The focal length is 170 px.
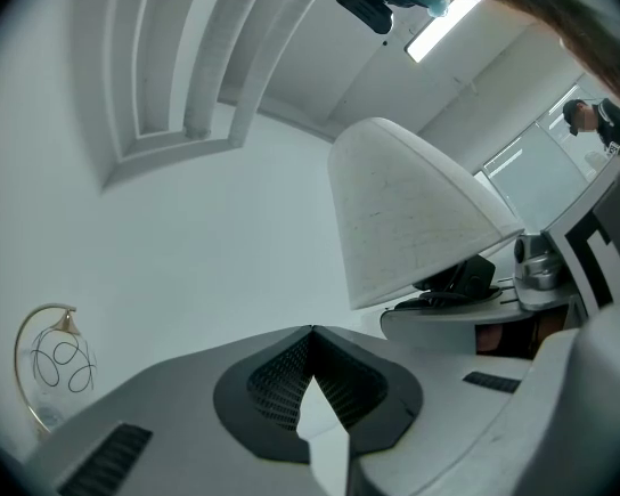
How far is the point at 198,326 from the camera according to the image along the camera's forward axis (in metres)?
0.414

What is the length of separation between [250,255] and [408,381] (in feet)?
1.982

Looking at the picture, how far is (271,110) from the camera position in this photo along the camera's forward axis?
1617 millimetres

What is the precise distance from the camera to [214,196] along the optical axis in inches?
25.03

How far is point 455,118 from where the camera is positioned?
2024 mm

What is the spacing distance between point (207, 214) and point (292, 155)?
73.5 centimetres

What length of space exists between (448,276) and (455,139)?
12.197ft

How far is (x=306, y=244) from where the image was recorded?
2.465ft

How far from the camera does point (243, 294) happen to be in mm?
523

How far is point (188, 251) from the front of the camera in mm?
495

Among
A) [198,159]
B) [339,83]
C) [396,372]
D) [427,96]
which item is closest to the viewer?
[396,372]

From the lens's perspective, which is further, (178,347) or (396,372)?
(178,347)

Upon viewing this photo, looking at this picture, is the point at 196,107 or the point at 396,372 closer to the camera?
the point at 396,372

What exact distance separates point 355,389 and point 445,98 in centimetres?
398.1

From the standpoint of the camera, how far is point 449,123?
2129mm

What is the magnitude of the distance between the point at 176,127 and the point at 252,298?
99.7 cm

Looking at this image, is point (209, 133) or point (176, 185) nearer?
point (176, 185)

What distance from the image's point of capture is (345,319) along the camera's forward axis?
0.660 metres

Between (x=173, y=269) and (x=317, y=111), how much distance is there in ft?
8.291

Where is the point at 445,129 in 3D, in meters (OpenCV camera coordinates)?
(2.486, -2.175, 2.222)

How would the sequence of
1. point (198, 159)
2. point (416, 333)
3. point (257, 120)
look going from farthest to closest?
point (257, 120) → point (198, 159) → point (416, 333)

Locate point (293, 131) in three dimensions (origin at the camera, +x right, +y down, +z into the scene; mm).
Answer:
(-147, -980, 1266)

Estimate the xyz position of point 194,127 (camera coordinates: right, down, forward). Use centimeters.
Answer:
(-59.9, -60.7, 66.5)
